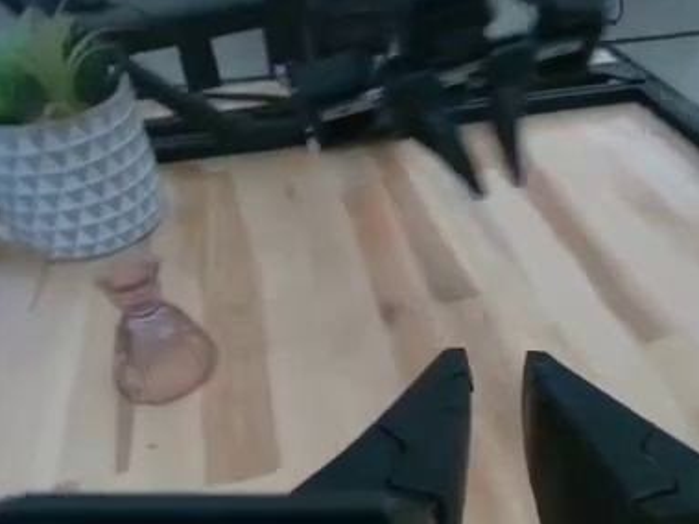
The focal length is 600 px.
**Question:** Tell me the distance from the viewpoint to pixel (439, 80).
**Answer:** 34.2 cm

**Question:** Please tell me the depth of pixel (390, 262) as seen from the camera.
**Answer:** 52.2 cm

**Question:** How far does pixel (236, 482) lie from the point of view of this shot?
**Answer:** 37.2 cm

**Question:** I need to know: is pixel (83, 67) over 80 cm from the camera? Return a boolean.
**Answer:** false

